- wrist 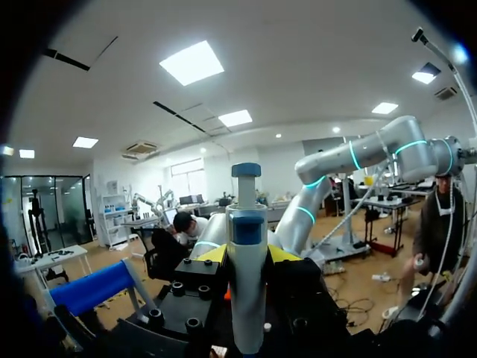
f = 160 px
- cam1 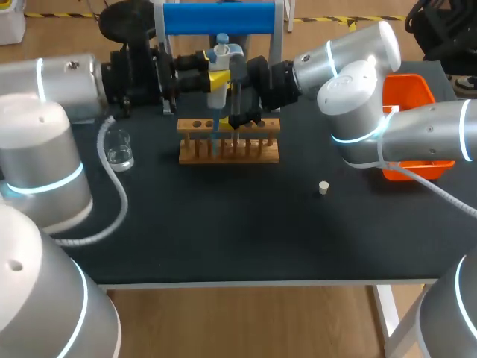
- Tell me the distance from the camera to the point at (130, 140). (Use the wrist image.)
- Looks like 2.82 metres.
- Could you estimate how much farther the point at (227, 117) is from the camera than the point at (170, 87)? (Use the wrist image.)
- by 1.34 metres
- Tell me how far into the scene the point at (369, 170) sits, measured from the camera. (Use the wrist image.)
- Around 4.59 metres.
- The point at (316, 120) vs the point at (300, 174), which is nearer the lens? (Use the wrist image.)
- The point at (300, 174) is nearer the lens.
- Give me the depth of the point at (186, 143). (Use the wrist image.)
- It's 4.05 metres away.
